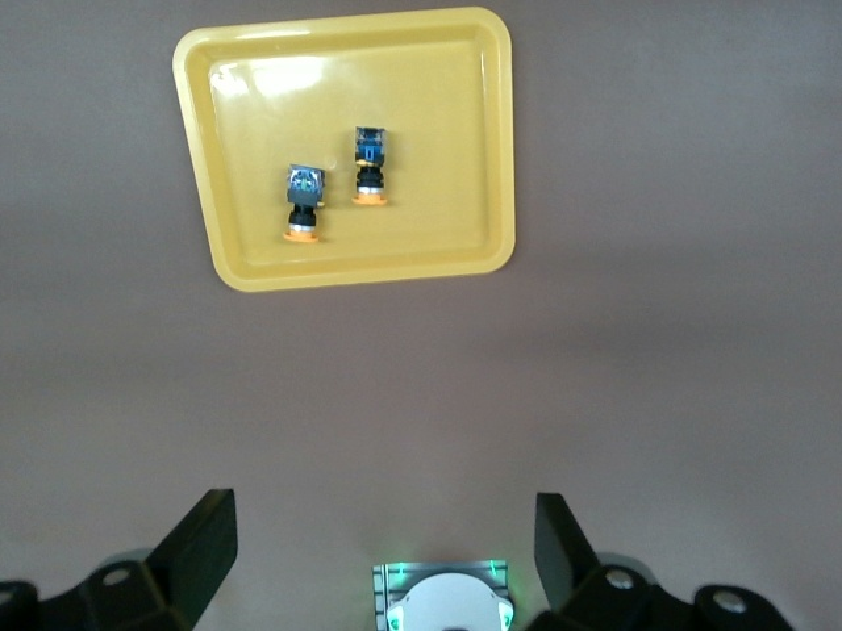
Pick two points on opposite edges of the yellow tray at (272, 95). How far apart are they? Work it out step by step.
Physical size ~ 33.4 cm
Edges: (193, 162), (512, 137)
Apparent size = sqrt((512 - 193)**2 + (162 - 137)**2) = 320 px
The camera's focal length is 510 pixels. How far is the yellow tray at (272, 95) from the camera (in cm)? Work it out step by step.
Distance from the camera = focal length * physical size / apparent size = 510 * 33.4 / 320 = 53.2 cm
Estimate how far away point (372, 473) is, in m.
0.681
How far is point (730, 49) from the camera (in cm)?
52.8
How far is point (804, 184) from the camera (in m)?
0.573
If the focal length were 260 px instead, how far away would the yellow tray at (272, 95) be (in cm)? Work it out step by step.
Distance from the camera = focal length * physical size / apparent size = 260 * 33.4 / 320 = 27.1 cm
